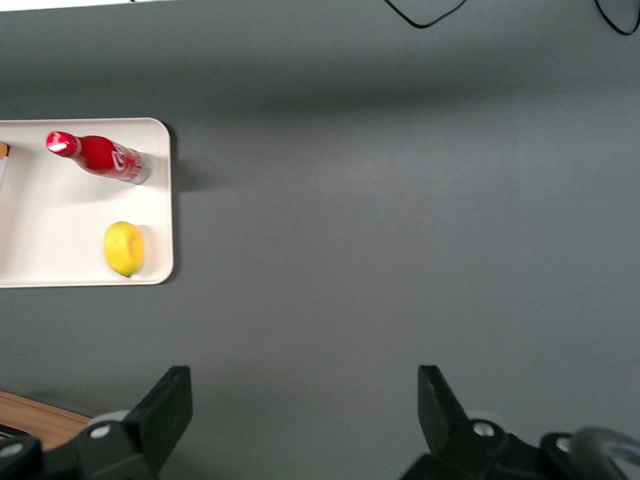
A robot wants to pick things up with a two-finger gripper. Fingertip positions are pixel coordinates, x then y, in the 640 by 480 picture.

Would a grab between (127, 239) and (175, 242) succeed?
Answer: No

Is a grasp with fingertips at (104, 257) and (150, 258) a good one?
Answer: Yes

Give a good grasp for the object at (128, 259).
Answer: [[102, 238], [152, 246]]

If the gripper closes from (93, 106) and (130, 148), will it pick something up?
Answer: No

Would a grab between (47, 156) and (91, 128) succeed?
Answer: Yes

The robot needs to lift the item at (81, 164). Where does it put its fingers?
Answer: [[70, 124], [72, 172]]

